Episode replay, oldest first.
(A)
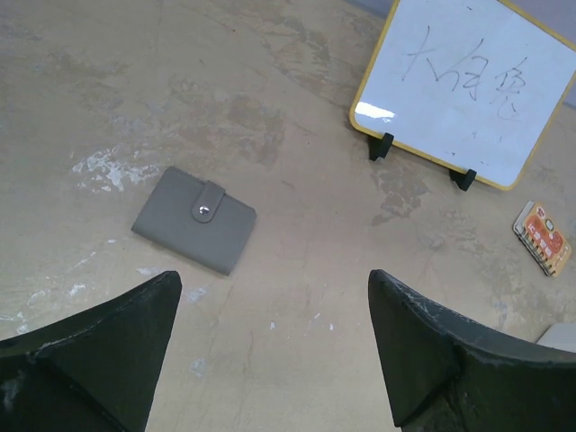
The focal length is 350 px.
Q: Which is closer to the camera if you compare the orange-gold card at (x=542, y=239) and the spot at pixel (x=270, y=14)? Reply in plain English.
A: When the orange-gold card at (x=542, y=239) and the spot at pixel (x=270, y=14) are compared by distance to the camera, the closer is the spot at pixel (x=270, y=14).
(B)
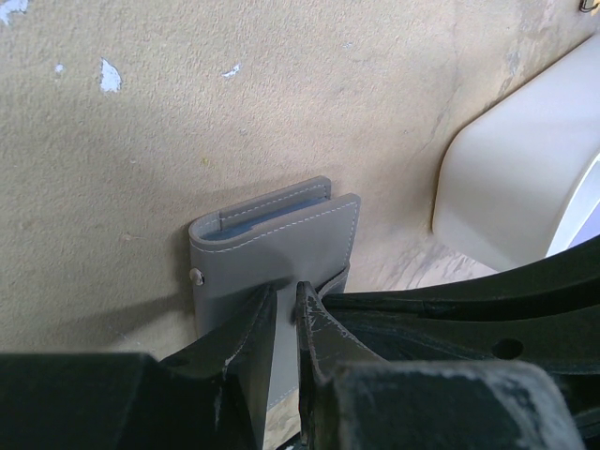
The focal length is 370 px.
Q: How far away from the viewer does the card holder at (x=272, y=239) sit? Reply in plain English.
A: The camera depth at the card holder at (x=272, y=239) is 13 cm.
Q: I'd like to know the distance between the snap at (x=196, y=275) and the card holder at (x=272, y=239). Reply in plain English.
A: Measured in 3D, the distance from the snap at (x=196, y=275) to the card holder at (x=272, y=239) is 3 cm.
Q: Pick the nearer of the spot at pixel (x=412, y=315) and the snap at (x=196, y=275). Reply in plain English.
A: In the comparison between the spot at pixel (x=412, y=315) and the snap at (x=196, y=275), the closer to the camera is the snap at (x=196, y=275).
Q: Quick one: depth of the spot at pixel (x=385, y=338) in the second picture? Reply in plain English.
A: The distance from the camera to the spot at pixel (x=385, y=338) in the second picture is 14 cm.
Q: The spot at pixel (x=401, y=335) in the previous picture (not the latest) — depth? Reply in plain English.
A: The spot at pixel (x=401, y=335) in the previous picture (not the latest) appears at a camera distance of 10 cm.
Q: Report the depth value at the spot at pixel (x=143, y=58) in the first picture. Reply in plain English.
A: The camera is separated from the spot at pixel (x=143, y=58) in the first picture by 38 cm.
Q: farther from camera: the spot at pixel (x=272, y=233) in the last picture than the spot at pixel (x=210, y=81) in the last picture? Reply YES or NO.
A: YES.
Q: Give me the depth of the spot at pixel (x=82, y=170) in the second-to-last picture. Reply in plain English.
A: The spot at pixel (x=82, y=170) in the second-to-last picture lies at roughly 34 cm from the camera.
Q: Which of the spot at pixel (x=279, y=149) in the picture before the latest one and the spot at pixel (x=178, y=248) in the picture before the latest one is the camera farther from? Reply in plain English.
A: Measured from the camera, the farther of the spot at pixel (x=279, y=149) in the picture before the latest one and the spot at pixel (x=178, y=248) in the picture before the latest one is the spot at pixel (x=279, y=149) in the picture before the latest one.
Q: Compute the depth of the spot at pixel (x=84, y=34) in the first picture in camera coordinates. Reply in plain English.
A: From the lens, the spot at pixel (x=84, y=34) in the first picture is about 36 cm away.
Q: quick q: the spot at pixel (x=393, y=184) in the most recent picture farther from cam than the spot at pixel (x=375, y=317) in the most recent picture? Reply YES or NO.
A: YES.
